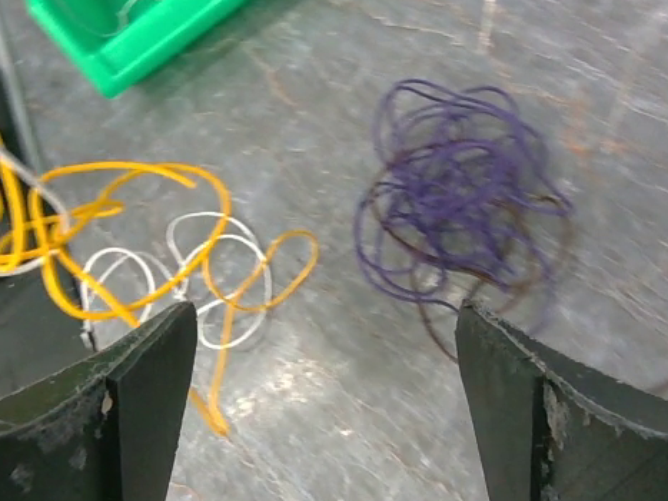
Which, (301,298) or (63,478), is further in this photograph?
(301,298)

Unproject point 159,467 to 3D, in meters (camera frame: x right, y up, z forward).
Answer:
(-0.037, -0.046, 0.118)

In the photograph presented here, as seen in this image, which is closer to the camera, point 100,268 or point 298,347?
point 298,347

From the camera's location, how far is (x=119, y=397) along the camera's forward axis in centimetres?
9.6

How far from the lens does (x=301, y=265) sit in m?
0.314

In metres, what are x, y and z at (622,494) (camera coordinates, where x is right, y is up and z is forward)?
(0.035, -0.029, 0.067)

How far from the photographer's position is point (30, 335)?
36.7 cm

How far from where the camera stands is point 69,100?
423mm

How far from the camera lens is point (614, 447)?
0.068m

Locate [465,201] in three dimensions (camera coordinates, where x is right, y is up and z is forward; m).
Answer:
(0.068, 0.026, 0.290)

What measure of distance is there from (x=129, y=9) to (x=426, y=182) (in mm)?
279

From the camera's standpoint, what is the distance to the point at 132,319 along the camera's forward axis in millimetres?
345

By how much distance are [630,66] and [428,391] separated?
7.56 inches

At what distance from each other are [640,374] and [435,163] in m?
0.141

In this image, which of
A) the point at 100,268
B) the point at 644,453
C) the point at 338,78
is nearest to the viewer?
the point at 644,453

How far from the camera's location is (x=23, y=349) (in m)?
0.366

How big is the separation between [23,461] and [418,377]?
226 millimetres

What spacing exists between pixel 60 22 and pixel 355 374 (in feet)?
0.931

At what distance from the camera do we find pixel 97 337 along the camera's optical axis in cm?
35.1

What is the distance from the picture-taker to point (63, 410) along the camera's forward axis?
0.081 metres

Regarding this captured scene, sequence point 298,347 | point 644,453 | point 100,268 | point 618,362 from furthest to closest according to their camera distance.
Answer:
point 100,268 > point 298,347 > point 618,362 > point 644,453

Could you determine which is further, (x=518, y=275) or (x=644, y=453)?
(x=518, y=275)

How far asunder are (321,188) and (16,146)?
25.8cm
